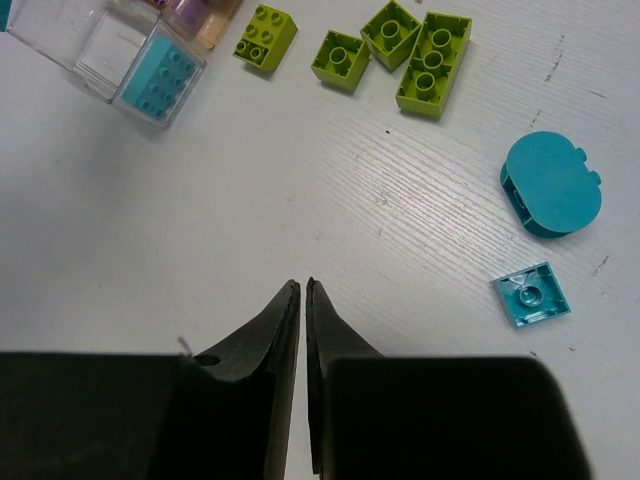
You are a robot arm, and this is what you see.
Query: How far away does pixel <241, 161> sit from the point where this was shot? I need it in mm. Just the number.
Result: 332
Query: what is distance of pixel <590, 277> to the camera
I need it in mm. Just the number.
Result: 243
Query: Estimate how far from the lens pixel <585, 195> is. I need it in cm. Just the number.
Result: 22.2
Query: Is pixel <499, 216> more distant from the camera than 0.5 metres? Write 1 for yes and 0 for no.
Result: 0
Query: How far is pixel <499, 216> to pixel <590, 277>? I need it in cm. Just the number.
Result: 6.6
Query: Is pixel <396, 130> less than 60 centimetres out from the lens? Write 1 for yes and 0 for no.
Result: 1
